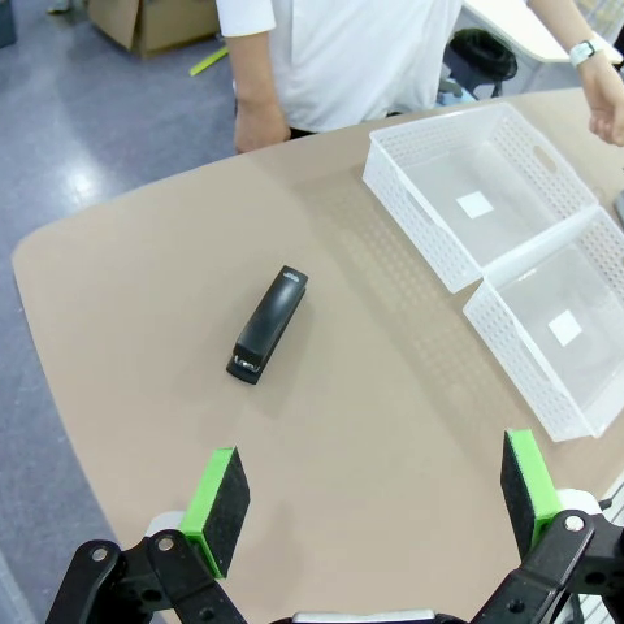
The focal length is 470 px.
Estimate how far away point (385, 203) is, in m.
0.57
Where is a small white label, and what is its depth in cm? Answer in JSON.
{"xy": [564, 325], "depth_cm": 57.1}
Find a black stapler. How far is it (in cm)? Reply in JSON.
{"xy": [258, 338], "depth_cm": 40.9}
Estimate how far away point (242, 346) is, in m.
0.40
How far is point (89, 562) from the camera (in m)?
0.08
